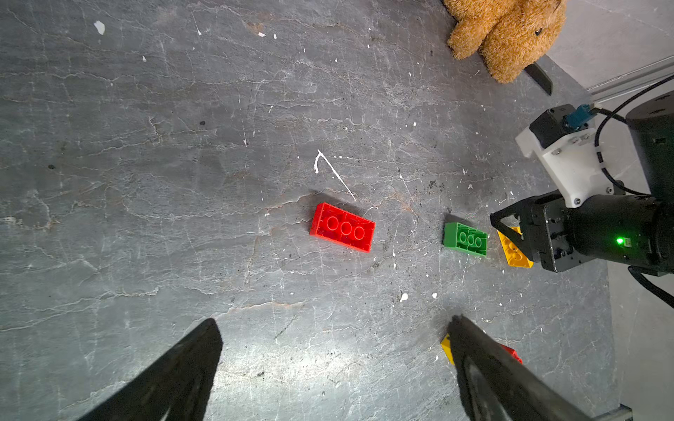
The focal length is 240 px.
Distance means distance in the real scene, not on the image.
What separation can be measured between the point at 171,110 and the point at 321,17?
0.196m

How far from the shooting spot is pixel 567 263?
229mm

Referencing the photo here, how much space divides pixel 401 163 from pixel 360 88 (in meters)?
0.103

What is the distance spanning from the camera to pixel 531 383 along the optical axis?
6.2cm

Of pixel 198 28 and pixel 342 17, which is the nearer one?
pixel 198 28

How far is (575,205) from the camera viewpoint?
8.75 inches

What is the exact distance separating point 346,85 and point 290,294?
0.756 feet

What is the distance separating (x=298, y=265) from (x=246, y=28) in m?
0.230

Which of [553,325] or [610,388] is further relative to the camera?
[610,388]

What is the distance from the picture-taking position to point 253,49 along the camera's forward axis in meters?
0.239

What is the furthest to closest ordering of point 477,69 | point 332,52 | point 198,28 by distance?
point 477,69, point 332,52, point 198,28

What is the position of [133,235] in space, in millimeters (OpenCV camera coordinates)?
(-157, 25, 182)

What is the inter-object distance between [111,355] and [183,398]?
0.151 m

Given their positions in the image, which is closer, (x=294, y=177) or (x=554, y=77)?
(x=294, y=177)

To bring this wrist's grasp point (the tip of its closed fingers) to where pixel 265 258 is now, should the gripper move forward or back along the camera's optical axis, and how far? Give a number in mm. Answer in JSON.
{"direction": "forward", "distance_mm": 128}

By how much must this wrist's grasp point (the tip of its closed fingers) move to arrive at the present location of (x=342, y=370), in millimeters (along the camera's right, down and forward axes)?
(7, 114, 149)

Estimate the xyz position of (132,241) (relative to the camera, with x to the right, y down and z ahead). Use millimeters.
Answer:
(-157, 29, 182)

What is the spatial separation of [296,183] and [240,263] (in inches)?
3.49

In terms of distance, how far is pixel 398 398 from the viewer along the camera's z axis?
27.0 cm

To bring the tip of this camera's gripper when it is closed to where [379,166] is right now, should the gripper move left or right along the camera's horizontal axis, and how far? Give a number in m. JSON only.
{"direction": "right", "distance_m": 0.054}

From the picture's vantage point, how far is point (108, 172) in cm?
18.0

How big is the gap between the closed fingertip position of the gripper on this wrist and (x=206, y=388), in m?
0.051

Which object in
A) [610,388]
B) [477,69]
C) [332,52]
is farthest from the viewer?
[610,388]

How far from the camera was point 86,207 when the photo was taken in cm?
17.2

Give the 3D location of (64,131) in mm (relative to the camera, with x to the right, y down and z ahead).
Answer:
(-199, -48, 171)

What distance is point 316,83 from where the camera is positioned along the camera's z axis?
0.267m

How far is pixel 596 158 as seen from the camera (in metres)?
0.219
